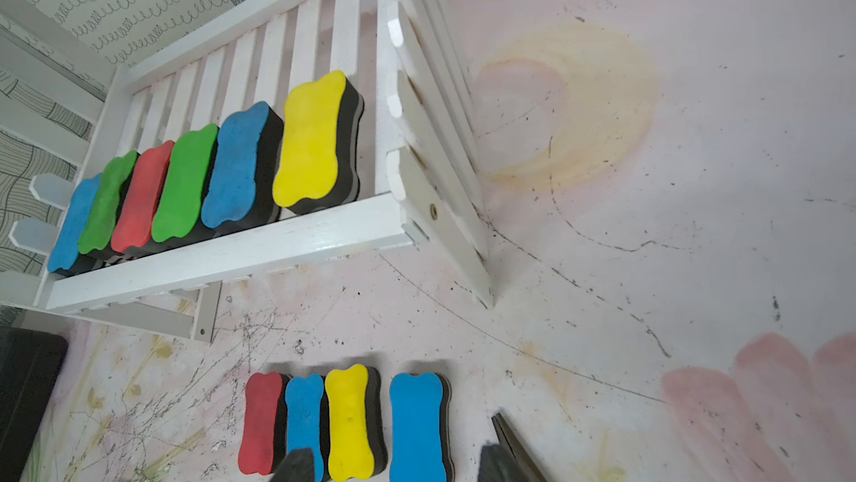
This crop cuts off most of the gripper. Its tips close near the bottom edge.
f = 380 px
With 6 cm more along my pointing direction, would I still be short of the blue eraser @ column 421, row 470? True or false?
True.
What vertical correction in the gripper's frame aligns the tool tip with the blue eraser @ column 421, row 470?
133 mm down.
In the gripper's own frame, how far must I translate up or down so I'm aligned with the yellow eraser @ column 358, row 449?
140 mm down.
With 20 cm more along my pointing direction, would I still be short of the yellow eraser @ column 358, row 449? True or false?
False.
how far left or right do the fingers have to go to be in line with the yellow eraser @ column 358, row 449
25 mm left.
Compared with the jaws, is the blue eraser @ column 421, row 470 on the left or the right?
Right.
